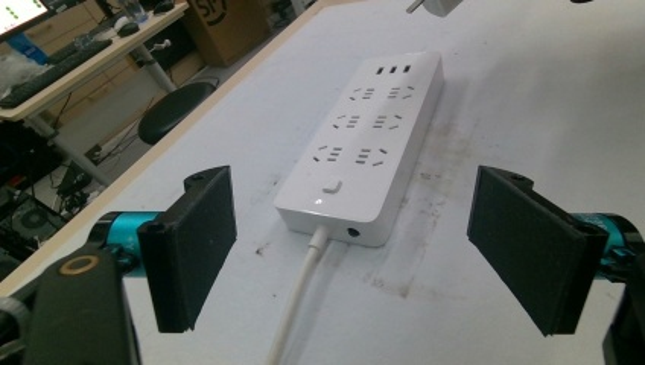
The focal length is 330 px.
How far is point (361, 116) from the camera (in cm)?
29.6
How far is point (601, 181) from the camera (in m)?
0.208
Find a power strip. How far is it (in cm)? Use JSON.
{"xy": [341, 193], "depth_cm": 23.4}
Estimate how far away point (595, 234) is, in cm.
6.3
